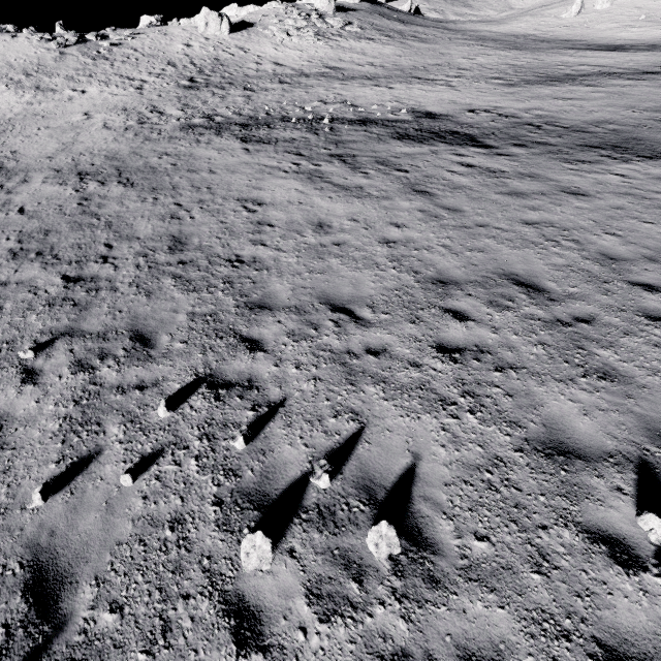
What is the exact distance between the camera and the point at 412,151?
14.7 meters

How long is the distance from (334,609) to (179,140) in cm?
2142

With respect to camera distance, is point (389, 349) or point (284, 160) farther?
point (284, 160)

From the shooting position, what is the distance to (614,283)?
23.4ft

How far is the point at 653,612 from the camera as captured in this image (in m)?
3.29

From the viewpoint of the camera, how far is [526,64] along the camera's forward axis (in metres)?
30.4

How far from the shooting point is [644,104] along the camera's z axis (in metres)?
18.0

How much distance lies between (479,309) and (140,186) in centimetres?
1342

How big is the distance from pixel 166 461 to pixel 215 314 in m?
3.26

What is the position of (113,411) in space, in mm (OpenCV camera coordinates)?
(-3582, 1336, 5445)

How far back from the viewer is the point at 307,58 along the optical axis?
1420 inches

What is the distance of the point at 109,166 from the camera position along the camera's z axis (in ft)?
49.7

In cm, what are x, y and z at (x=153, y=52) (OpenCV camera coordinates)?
(-1904, -2992, 3553)

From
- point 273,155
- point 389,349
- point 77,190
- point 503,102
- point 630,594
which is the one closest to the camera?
point 630,594

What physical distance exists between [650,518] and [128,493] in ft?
21.0

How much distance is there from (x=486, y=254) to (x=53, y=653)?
32.1 ft

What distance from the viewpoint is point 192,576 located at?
3.73m

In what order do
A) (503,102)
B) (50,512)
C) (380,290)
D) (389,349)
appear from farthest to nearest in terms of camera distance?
(503,102)
(380,290)
(389,349)
(50,512)

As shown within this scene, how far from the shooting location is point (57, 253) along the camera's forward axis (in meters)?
9.47

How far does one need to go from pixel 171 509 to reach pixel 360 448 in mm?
2601

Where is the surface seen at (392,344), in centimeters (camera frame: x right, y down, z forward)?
(117, 26, 618)

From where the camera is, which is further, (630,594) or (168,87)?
(168,87)

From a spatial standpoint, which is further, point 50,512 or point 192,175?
point 192,175
